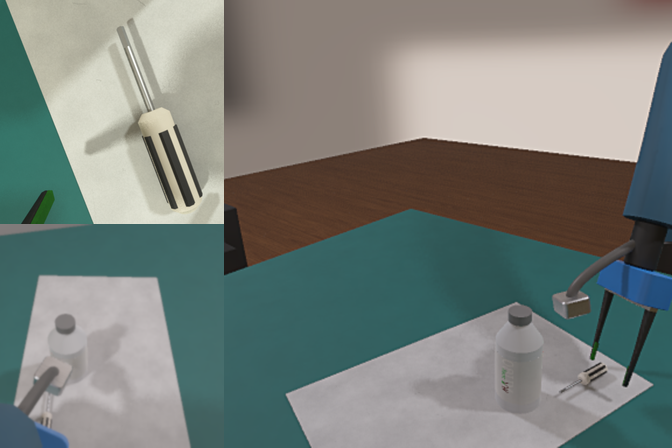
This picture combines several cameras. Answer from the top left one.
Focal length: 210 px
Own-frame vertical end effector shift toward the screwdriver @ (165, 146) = up
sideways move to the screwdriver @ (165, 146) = 1.1 cm to the right
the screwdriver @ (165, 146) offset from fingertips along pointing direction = 0.6 cm
